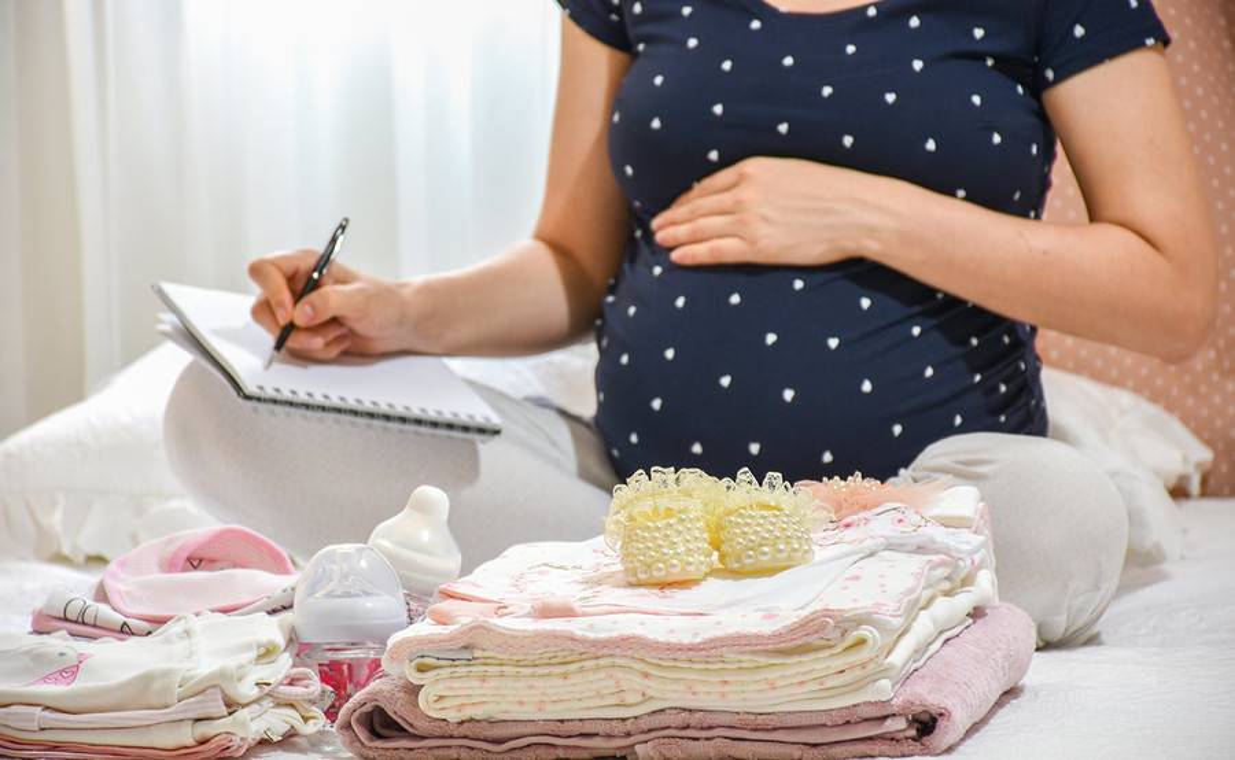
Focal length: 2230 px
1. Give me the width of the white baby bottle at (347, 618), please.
4.9 centimeters
